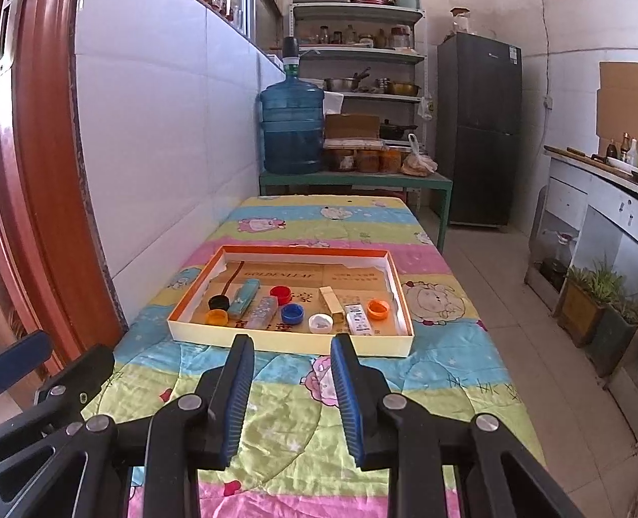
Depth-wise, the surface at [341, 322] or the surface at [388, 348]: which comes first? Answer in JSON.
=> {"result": "surface at [388, 348]"}
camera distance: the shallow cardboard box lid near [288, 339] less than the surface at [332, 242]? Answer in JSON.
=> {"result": true}
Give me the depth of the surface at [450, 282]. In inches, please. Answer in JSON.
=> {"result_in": 20.0}
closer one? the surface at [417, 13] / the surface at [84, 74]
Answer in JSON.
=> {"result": "surface at [84, 74]"}
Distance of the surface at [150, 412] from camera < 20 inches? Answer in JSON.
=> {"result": true}
